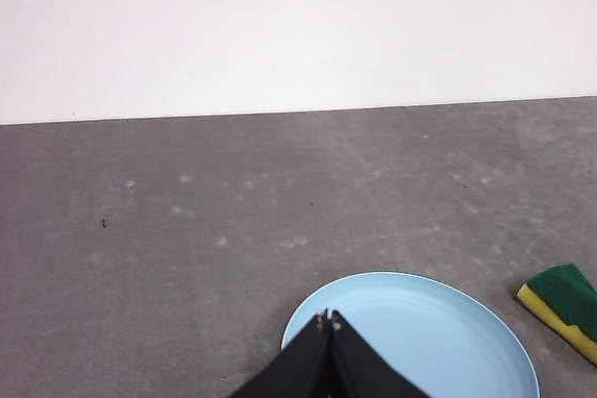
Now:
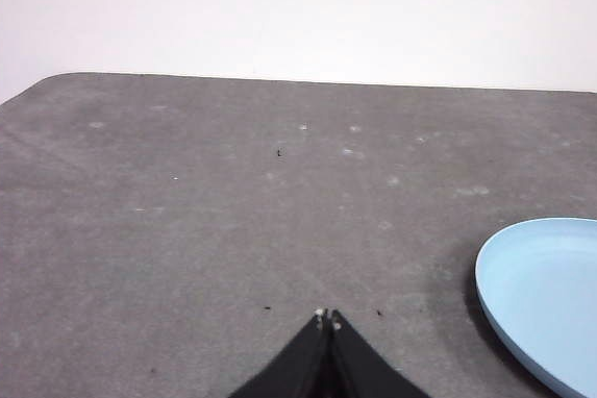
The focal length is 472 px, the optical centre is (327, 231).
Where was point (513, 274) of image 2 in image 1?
hidden
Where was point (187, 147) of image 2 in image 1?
[0, 230]
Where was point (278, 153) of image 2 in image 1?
[103, 223]
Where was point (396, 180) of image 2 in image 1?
[224, 241]
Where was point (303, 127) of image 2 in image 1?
[130, 184]
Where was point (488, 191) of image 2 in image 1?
[306, 240]
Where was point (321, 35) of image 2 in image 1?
[141, 73]
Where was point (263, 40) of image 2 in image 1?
[77, 81]
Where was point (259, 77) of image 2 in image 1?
[81, 118]
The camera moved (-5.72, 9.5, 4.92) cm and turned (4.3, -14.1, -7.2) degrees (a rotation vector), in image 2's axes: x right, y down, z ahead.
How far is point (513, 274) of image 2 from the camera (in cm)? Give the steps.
Match in image 1: hidden, so can't triangulate
Estimated depth ≈ 34.5 cm
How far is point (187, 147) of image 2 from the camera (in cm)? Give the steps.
Match in image 1: (0, 230)
Lens distortion: small
With the camera's turn undone = (0, 230) rotated by (-4.3, 14.1, 7.2) degrees = (150, 234)
Shift in y = 234 − 147 = 87 px
Pixels from centre = 234 − 231 = 3 px
Depth = (focal length × move down − pixels from centre × move ahead) / shift = (472 × 9.5 − 3 × 4.92) / 87 = (4484 − 14.76) / 87 = 4469.24 / 87 = 51.4 cm
